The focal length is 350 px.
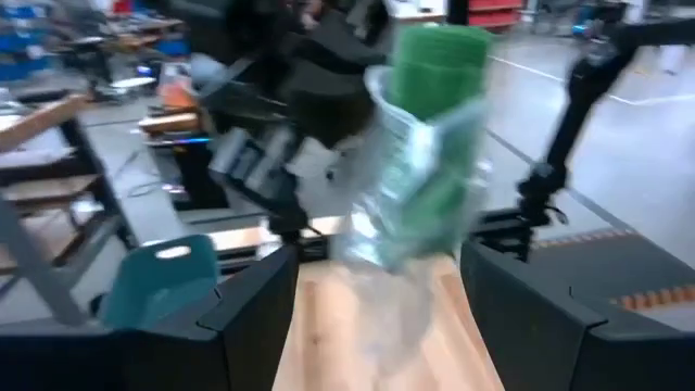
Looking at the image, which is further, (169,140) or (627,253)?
(169,140)

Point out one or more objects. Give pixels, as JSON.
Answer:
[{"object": "bagged roll", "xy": [436, 65]}]

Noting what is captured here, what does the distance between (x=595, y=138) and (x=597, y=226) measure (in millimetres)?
1603

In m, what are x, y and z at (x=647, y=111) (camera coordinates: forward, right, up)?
(3.948, 3.378, 0.991)

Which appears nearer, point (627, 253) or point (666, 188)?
point (627, 253)

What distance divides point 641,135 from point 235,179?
437.0 centimetres

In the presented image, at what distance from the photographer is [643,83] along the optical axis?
4653 millimetres

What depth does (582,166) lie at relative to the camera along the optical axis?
116.49 inches

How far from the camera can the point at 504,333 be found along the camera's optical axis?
8.2cm

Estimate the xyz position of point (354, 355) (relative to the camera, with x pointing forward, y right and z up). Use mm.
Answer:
(621, 8, -278)

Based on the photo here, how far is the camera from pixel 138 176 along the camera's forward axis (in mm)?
3325

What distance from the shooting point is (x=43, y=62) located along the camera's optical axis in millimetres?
4453

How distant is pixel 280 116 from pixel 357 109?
0.05m

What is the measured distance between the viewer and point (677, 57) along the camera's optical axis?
482.0 centimetres

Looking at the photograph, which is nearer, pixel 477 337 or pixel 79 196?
pixel 477 337

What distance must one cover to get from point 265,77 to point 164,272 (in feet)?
2.24

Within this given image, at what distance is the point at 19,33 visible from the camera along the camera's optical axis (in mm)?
4227

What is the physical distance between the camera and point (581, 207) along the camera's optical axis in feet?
8.13
